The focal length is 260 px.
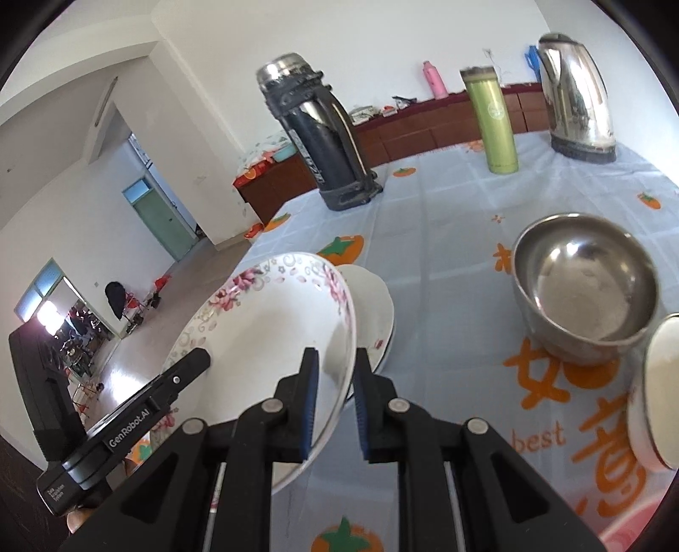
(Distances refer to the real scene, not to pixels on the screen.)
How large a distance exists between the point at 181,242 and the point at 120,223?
1.65 meters

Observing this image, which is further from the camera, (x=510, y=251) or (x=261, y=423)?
(x=510, y=251)

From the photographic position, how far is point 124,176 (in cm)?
392.5

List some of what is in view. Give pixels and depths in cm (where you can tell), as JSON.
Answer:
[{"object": "kettle", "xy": [578, 97]}, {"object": "bottle", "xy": [494, 122], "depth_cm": 28.1}, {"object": "bowl", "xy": [586, 288]}]

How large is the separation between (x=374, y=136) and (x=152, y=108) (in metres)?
3.08

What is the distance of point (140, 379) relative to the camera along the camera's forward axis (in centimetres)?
227.6

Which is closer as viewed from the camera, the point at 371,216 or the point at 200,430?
the point at 200,430

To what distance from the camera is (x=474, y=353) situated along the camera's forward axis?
0.581 feet

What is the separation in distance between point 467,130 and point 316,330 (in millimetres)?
2136

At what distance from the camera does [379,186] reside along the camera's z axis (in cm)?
47.8

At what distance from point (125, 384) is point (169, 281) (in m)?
2.59

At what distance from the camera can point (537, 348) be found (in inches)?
5.82

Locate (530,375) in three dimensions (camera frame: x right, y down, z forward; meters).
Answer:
(0.142, 0.060, 0.139)

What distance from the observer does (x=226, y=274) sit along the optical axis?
2990mm

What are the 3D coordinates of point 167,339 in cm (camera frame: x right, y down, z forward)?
(-195.1, 58.2, 260.3)

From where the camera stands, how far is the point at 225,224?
349.2cm

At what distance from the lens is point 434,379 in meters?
0.18

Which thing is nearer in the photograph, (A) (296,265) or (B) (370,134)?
(A) (296,265)
